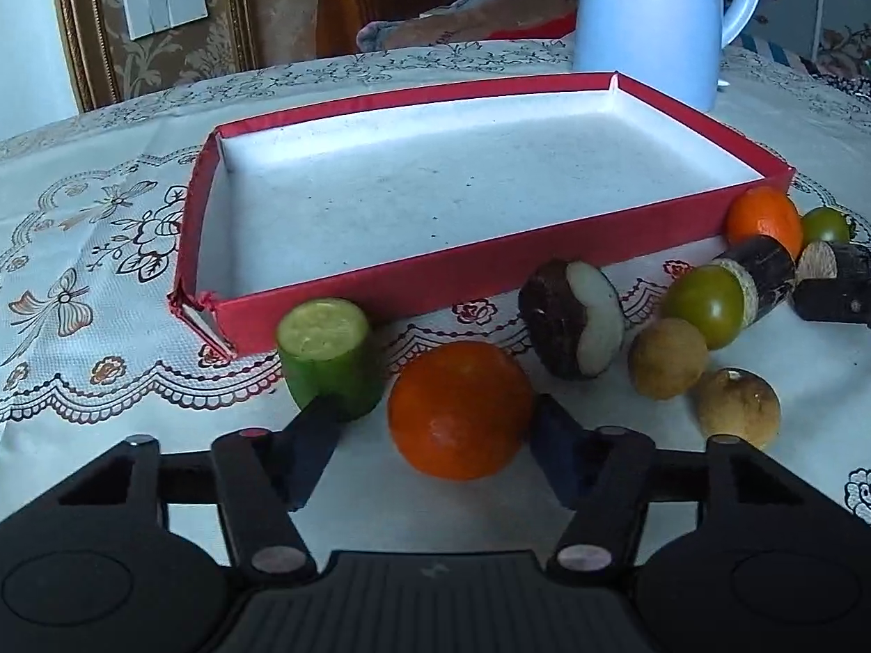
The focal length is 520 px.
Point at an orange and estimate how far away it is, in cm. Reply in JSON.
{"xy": [463, 401], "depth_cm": 13.3}
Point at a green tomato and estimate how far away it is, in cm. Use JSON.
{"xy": [707, 297], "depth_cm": 17.6}
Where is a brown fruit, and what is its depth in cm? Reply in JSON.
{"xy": [668, 357], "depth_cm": 16.3}
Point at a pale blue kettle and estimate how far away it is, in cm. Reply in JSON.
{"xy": [652, 17], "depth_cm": 38.9}
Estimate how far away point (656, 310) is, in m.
0.212
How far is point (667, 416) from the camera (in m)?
0.164
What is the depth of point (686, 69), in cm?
40.9
